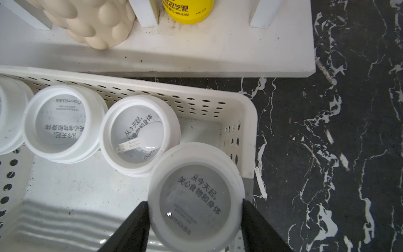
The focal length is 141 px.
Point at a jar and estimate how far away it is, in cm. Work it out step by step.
Pixel: (194, 196)
Endpoints: (147, 197), (244, 197)
Apparent size = 244 - 147 = 97 px
Actual size ~ 5.7 cm
Depth = focal length * actual size / apparent size = 141 * 5.7 / 97 = 8.3 cm
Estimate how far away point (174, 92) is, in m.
0.131
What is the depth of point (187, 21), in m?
0.192
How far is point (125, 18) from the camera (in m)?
0.184
